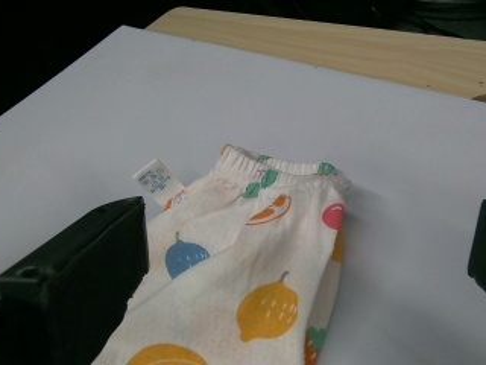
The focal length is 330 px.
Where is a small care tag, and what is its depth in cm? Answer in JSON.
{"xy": [155, 178], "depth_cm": 21.9}
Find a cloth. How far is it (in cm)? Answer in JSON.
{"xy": [231, 303], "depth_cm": 16.8}
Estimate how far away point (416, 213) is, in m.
0.18
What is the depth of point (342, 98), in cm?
26.2
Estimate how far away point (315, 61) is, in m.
0.35
